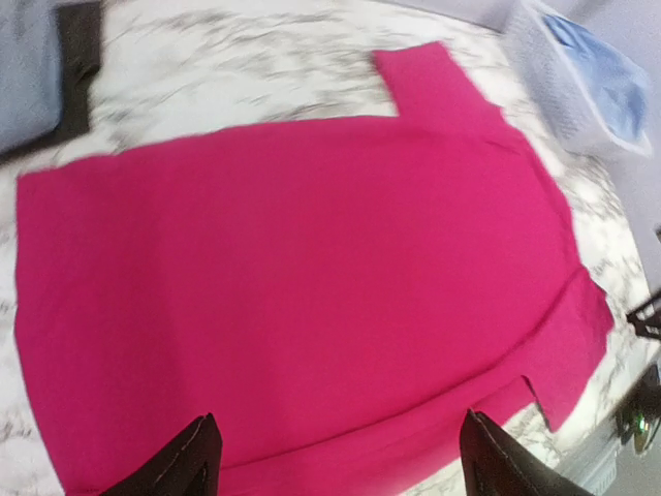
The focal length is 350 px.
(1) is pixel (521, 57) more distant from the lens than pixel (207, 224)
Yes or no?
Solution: Yes.
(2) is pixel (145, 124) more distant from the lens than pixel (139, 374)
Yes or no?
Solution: Yes.
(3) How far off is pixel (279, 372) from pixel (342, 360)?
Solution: Roughly 52 millimetres in a straight line.
